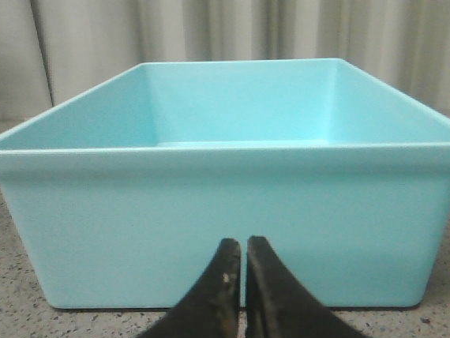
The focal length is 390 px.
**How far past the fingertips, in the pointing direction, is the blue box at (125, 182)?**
8 cm

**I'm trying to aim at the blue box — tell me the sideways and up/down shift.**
left: 5 cm and up: 0 cm

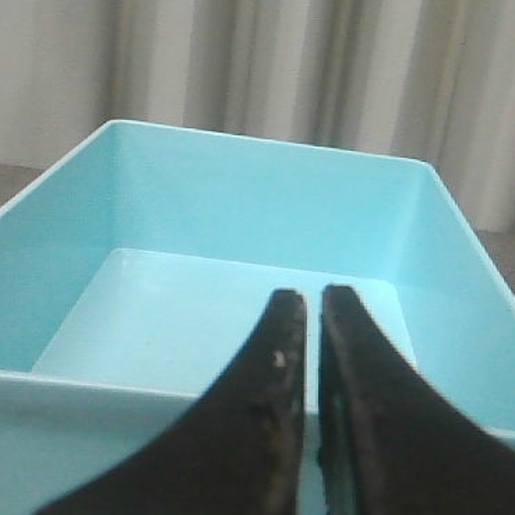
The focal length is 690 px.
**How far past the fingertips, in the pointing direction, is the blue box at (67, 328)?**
25 cm

